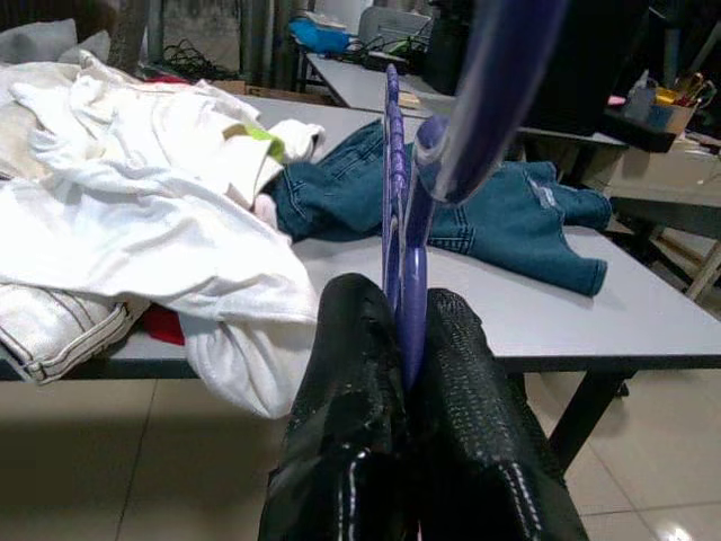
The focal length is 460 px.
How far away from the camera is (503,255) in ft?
1.424

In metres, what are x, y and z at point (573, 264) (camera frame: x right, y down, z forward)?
(0.199, -0.004, 0.420)

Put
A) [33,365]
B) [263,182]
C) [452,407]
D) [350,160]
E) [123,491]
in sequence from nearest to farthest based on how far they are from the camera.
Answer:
[452,407]
[33,365]
[263,182]
[350,160]
[123,491]

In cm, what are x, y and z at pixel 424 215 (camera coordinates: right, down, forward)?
(1.0, -0.8, 7.0)

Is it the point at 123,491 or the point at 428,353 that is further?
the point at 123,491

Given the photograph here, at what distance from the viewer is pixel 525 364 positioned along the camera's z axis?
33.7cm

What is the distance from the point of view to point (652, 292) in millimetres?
457

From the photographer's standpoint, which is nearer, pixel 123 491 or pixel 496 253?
pixel 496 253

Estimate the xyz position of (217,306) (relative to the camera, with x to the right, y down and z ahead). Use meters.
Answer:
(-0.077, 0.020, 0.249)

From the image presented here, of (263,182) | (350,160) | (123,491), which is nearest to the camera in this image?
(263,182)

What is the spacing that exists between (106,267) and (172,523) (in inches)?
32.14

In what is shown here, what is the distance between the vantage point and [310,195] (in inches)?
15.59

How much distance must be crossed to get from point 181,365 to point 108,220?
0.098 metres

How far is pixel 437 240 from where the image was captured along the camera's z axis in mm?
446

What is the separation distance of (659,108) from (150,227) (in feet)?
4.091

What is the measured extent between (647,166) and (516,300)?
38.14 inches

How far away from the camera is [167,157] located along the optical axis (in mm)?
332

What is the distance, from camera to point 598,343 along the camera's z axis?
1.198ft

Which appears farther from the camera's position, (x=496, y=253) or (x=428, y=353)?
(x=496, y=253)

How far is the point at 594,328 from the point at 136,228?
355 mm

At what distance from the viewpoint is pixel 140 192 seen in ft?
0.909

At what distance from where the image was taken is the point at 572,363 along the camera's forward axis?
1.147ft

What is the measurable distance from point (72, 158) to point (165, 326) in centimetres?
13.3
